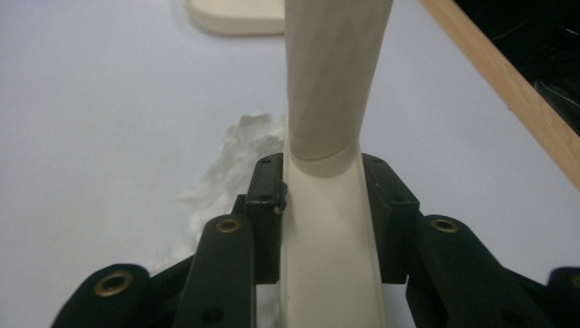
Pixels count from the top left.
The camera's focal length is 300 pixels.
Camera-wise, pixel 389,49 or the brush handle seen at 333,226, which is closer?
=> the brush handle seen at 333,226
what is distance between pixel 136,248 and the brush handle seen at 333,226
No need to be exact.
=> 11 centimetres
So how much further back is pixel 136,248 than pixel 301,168, then? No need to be exact.
=> 5 centimetres
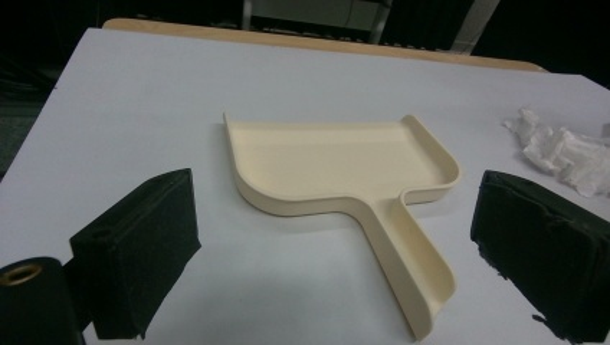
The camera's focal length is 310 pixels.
Camera-wise, pixel 308,84 or the dustpan seen at 344,168, which is closer?
=> the dustpan seen at 344,168
what is distance between the dustpan seen at 344,168 and pixel 68,109
No need to be exact.
=> 21 centimetres
So how much further back is pixel 68,109 than pixel 452,318, then? No need to be exact.
=> 6 centimetres
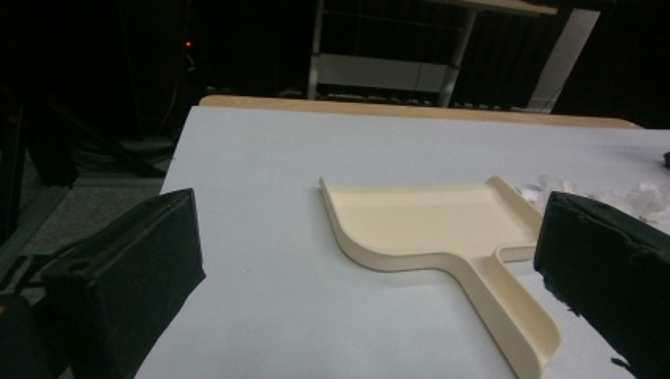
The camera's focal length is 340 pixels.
Camera-wise, pixel 612,177 or the cream dustpan seen at 443,236, which is closer?
=> the cream dustpan seen at 443,236
what is distance between the cream dustpan seen at 443,236 and pixel 386,338
No need to be exact.
=> 11 centimetres
So how much further back is pixel 478,149 than pixel 526,245, then? No need to be exact.
=> 17 centimetres
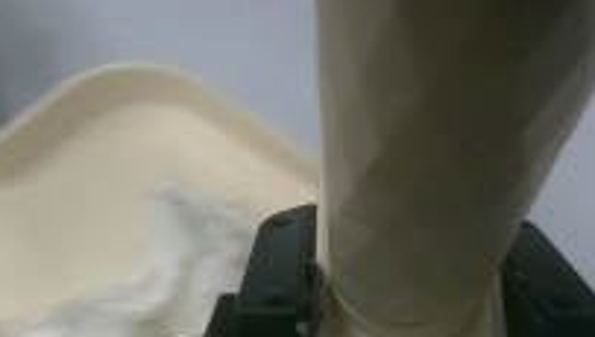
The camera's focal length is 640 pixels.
Camera-wise, the brush handle seen at 458,98 or pixel 27,98, which is closer?
=> the brush handle seen at 458,98
what is distance between pixel 253,145 and the brush handle seen at 458,98
No need to be exact.
=> 19 centimetres
So how much further back is pixel 227,118 than pixel 420,159, then? No need to be exact.
=> 19 centimetres
